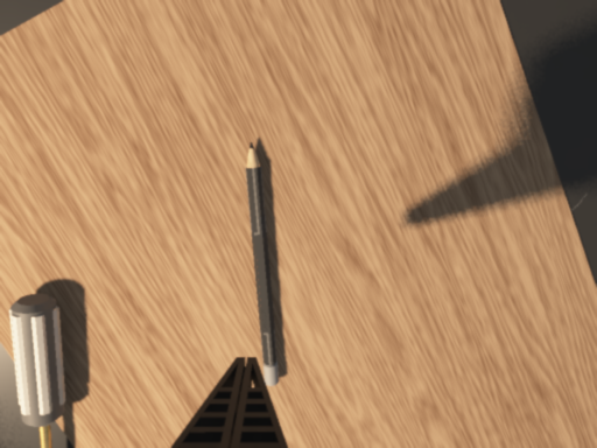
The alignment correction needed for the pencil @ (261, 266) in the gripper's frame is 2 millimetres to the right and 9 millimetres up.
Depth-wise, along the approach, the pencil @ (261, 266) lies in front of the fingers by 76 millimetres.
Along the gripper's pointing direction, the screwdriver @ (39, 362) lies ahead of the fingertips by 65 millimetres.
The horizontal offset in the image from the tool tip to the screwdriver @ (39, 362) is 113 millimetres to the left.
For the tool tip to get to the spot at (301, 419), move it 22 millimetres to the right, 87 millimetres down and 81 millimetres forward.
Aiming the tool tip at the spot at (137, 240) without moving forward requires 64 millimetres to the left and 20 millimetres up.
